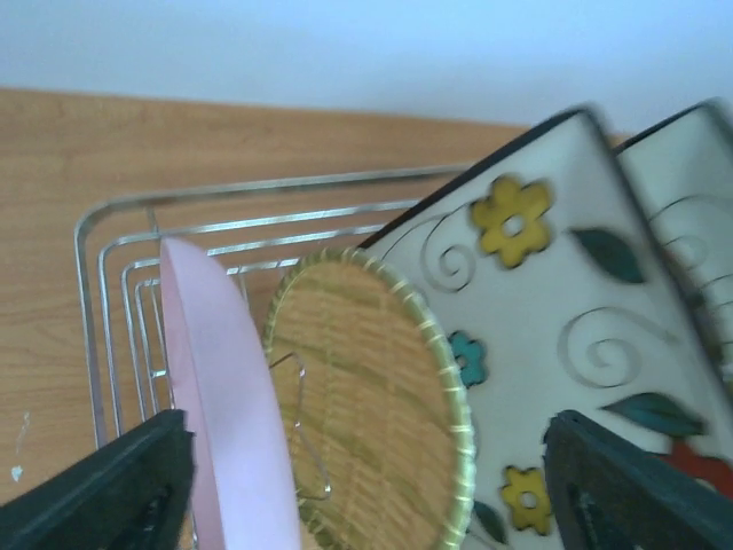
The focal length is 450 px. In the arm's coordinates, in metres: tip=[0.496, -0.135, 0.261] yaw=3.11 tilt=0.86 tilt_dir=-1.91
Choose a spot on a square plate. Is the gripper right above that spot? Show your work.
Square plate: pixel (533, 254)
Going straight down, the gripper lands at: (254, 450)
Gap right in the image: about 0.117 m
Gap up in the image: about 0.093 m
Image right, in the arm's axes = (cos(yaw), sin(yaw)) = (cos(3.11), sin(3.11)) = (-1.000, 0.032)
Image up, in the arm's axes = (-sin(yaw), cos(yaw)) = (-0.032, -1.000)
Move = gap right * image right + gap up * image up = 0.117 * (-1.000, 0.032) + 0.093 * (-0.032, -1.000) = (-0.120, -0.089) m
New position = tip + move = (0.496, -0.135) + (-0.120, -0.089) = (0.376, -0.224) m
Length of the move = sqrt((-0.120)^2 + (-0.089)^2) = 0.149 m
Lined up (within 0.02 m)? 0.149 >= 0.02, so no
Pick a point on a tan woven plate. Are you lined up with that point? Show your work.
Tan woven plate: pixel (385, 418)
Going straight down, the gripper lands at: (254, 450)
Gap right in the image: about 0.055 m
Gap up in the image: about 0.015 m
Image right, in the arm's axes = (cos(yaw), sin(yaw)) = (cos(3.11), sin(3.11)) = (-1.000, 0.032)
Image up, in the arm's axes = (-sin(yaw), cos(yaw)) = (-0.032, -1.000)
Move = gap right * image right + gap up * image up = 0.055 * (-1.000, 0.032) + 0.015 * (-0.032, -1.000) = (-0.055, -0.013) m
New position = tip + move = (0.496, -0.135) + (-0.055, -0.013) = (0.441, -0.148) m
Length of the move = sqrt((-0.055)^2 + (-0.013)^2) = 0.057 m
Lined up (within 0.02 m)? 0.057 >= 0.02, so no
